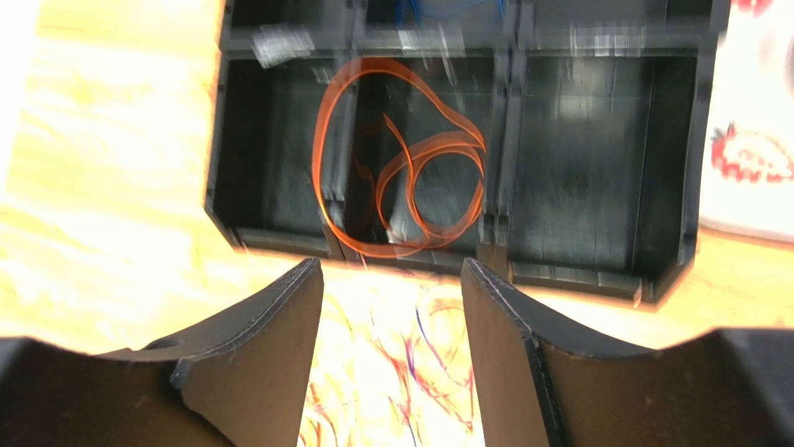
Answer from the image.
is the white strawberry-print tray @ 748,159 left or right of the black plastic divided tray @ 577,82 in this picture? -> right
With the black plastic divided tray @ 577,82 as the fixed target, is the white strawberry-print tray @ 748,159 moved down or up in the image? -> up
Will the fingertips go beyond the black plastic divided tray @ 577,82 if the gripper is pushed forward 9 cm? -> nope
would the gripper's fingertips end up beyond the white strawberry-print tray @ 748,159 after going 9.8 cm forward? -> nope
